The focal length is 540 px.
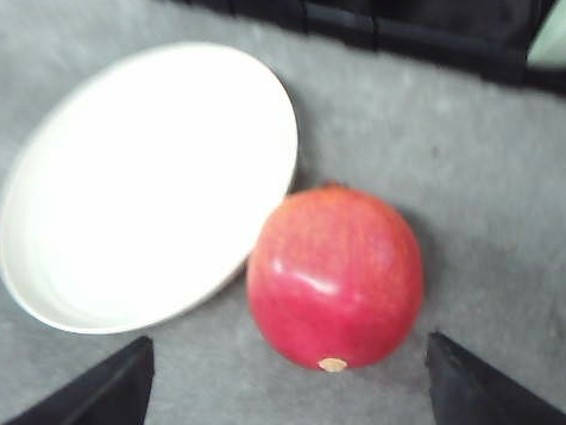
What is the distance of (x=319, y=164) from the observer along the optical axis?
316 mm

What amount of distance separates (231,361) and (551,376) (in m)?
0.15

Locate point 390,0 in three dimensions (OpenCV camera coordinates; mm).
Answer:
(66, -131, 336)

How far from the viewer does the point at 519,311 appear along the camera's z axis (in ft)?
0.79

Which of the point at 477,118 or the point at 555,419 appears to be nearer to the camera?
the point at 555,419

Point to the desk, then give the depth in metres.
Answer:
(516, 213), 0.262 metres

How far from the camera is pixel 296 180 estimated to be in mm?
317

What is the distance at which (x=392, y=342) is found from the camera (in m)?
0.22

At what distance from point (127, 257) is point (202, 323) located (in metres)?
0.07

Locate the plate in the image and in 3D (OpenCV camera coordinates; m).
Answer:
(142,183), at (-0.093, -0.019, 0.358)

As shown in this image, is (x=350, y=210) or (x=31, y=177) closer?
(x=350, y=210)

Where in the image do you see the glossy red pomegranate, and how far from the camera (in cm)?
[335, 277], 20.4 cm

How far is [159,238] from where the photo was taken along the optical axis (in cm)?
32.8

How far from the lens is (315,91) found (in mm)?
344

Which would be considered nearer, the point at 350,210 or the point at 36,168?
the point at 350,210

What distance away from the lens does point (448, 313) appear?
0.25 metres

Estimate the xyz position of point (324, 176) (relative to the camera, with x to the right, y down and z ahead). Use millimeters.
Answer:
(24, -21, 311)

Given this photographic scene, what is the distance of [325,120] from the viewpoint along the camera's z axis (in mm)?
330

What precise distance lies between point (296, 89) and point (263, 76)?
1.07 inches

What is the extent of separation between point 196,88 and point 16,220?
0.15 metres
